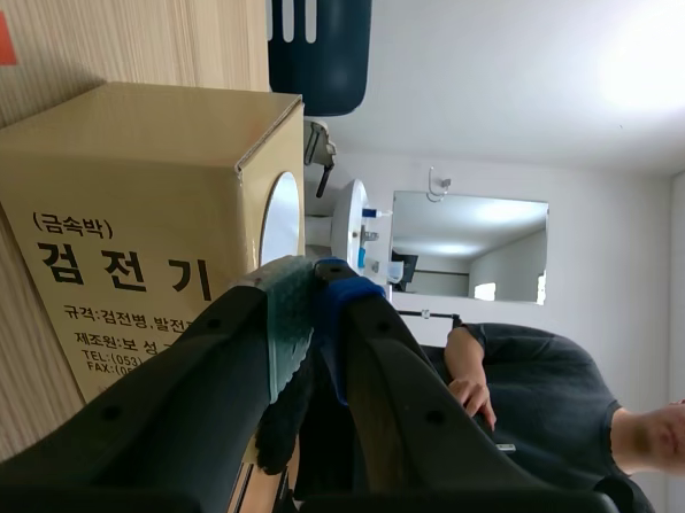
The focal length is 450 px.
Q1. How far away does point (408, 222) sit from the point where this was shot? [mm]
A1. approx. 2995 mm

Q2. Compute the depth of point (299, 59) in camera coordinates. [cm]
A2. approx. 110.4 cm

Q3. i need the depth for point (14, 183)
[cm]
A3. approx. 17.5 cm

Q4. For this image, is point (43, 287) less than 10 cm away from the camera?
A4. no

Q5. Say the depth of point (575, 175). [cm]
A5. approx. 261.3 cm

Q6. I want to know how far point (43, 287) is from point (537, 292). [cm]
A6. approx. 274.1 cm

